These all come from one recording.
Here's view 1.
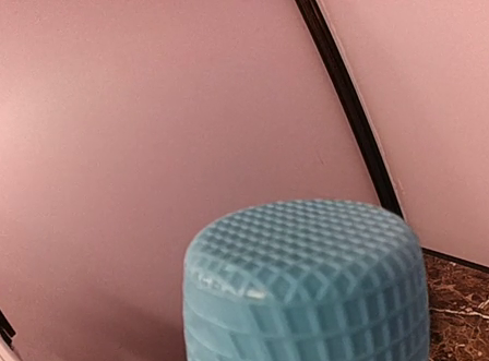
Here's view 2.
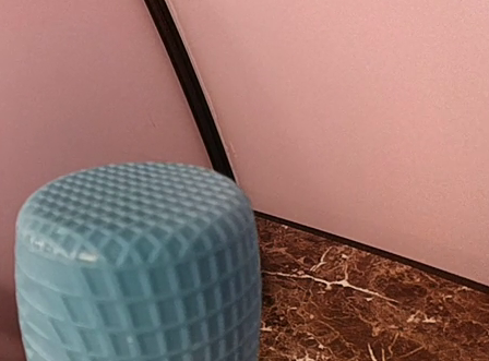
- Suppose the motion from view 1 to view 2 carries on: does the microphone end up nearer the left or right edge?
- left
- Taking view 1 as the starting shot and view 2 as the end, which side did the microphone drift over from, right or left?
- right
